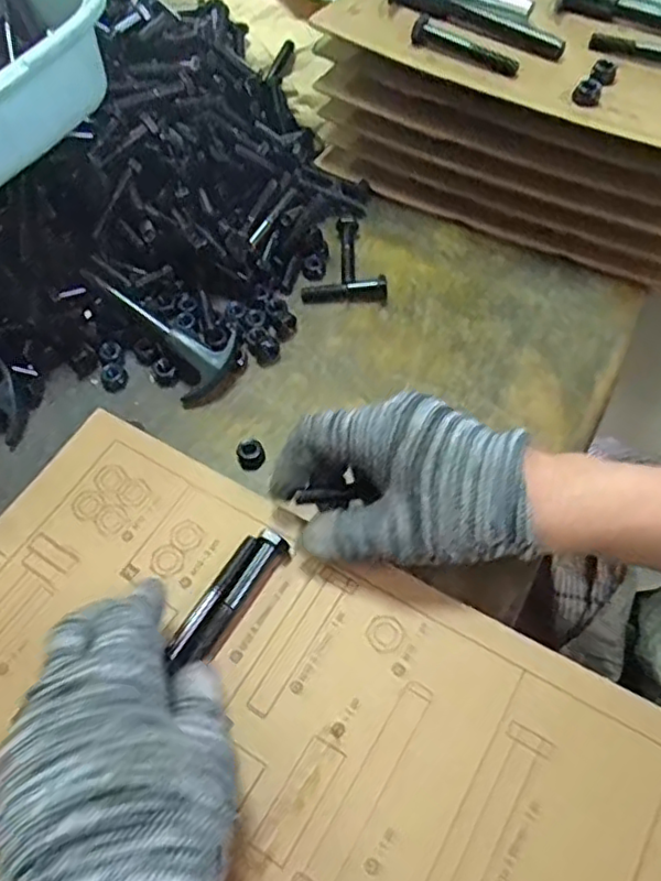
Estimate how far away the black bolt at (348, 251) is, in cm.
50.1
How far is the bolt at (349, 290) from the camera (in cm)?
48.3
